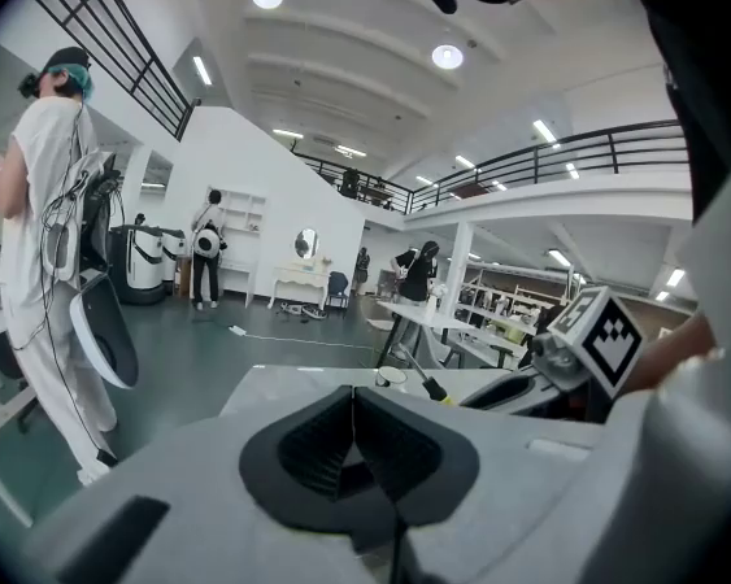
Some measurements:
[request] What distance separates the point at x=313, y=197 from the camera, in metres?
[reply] I'd say 3.496 metres.
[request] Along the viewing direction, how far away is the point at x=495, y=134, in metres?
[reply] Close to 3.991 metres.
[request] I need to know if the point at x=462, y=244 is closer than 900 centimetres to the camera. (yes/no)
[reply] yes
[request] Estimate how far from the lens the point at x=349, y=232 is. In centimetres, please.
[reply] The point at x=349, y=232 sits about 395.7 centimetres away.
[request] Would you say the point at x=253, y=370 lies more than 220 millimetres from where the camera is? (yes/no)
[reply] yes
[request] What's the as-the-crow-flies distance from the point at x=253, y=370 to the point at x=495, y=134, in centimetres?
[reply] They're about 696.1 centimetres apart.
